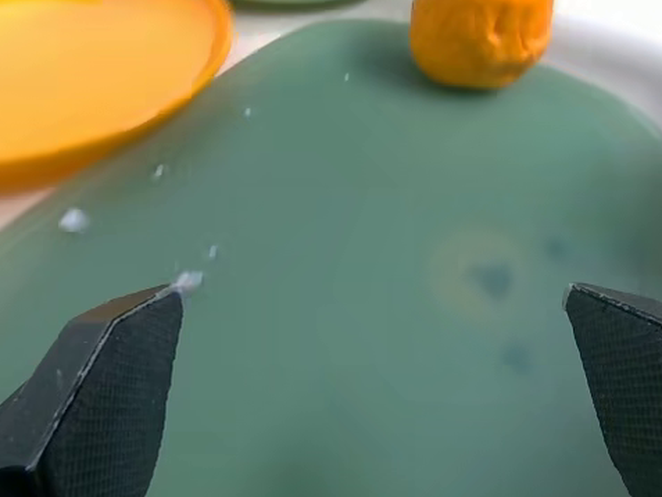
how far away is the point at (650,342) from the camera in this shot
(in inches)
3.0 inches
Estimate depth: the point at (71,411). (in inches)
2.4 inches
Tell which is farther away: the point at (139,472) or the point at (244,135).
the point at (244,135)
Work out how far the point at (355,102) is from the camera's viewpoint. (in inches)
10.3 inches
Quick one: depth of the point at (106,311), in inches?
3.1 inches
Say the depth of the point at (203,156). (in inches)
9.0 inches
